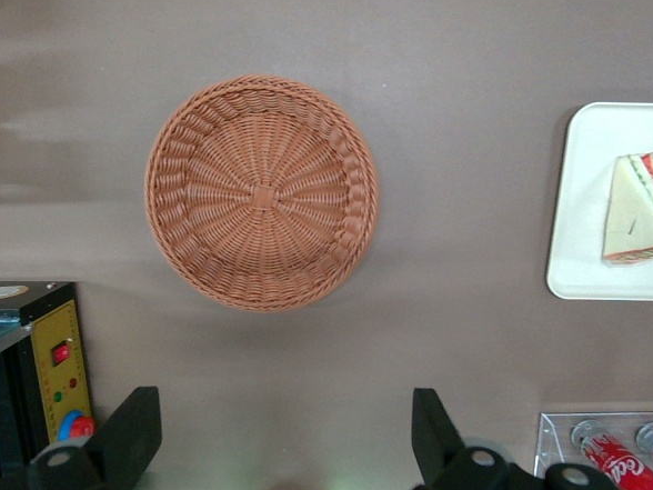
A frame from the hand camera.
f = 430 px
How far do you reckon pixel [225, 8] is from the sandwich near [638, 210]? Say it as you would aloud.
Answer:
five hundred seventy-three millimetres
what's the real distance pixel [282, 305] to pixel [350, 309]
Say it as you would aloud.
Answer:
one hundred ten millimetres
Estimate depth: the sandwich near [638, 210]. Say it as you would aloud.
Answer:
five hundred thirty-eight millimetres
